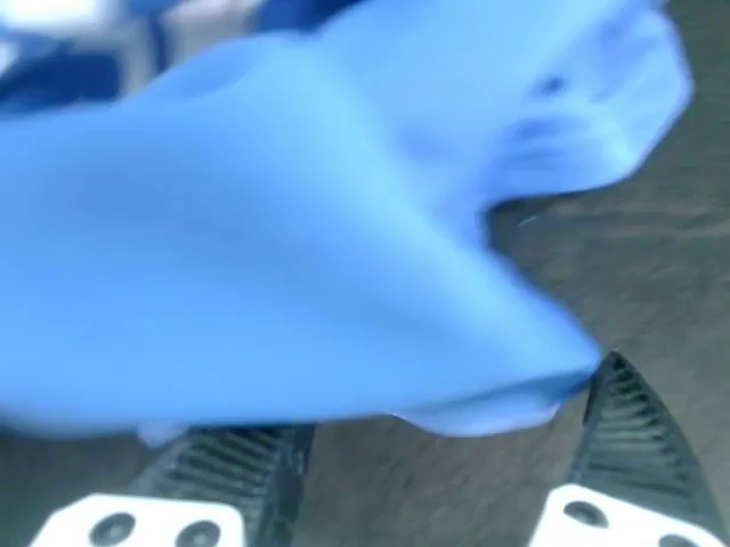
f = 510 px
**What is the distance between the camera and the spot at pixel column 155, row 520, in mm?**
74 millimetres.

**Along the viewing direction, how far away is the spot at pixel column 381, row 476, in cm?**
14.3 centimetres.

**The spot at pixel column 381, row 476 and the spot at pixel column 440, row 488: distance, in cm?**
1.7 centimetres.

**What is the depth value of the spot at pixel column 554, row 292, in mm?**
137 millimetres.

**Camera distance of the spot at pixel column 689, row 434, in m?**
0.143 metres.

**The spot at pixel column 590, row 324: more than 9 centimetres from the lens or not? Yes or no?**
Yes.

